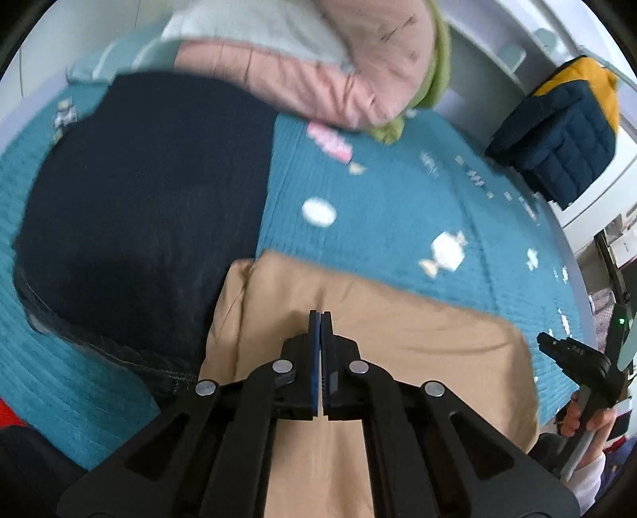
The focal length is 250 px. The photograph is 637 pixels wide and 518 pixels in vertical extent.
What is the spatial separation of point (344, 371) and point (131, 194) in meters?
0.175

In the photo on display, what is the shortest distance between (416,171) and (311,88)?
0.274m

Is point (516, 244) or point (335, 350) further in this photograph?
point (516, 244)

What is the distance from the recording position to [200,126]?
18.3cm

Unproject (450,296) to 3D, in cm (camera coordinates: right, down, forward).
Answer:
(19.8, 5.8, 32.5)

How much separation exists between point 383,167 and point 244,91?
0.286 m

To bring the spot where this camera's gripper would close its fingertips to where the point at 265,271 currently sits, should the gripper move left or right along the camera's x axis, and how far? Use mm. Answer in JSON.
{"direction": "left", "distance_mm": 33}

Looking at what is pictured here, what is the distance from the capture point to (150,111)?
165mm

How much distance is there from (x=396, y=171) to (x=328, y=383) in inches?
17.54

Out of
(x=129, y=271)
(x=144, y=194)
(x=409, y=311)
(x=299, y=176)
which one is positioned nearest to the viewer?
(x=129, y=271)

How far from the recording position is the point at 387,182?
405mm

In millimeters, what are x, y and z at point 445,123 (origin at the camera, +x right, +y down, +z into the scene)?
(542, -576, 826)

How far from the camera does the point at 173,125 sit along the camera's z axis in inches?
6.71

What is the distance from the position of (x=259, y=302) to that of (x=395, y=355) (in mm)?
105

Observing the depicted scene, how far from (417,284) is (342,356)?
0.839 ft

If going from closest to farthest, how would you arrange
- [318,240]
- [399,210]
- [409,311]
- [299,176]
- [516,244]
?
[409,311] → [318,240] → [299,176] → [399,210] → [516,244]

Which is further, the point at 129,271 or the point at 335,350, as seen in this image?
the point at 129,271

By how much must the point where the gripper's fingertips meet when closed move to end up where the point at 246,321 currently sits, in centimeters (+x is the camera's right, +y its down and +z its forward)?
(-4.1, 0.2, 0.3)

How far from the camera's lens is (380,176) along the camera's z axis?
1.323ft

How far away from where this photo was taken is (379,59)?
314 millimetres

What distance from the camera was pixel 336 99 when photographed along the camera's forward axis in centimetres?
35.9

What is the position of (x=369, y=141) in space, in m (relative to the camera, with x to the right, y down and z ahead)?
(0.106, -0.241, 0.458)

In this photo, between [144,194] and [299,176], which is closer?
[144,194]

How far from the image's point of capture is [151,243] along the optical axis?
0.129 m

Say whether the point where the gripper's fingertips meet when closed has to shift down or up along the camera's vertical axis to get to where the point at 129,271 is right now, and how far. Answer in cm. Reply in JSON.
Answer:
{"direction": "up", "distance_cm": 2.7}

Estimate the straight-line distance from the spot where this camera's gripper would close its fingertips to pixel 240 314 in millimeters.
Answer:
47

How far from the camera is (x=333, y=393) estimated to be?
0.068 m
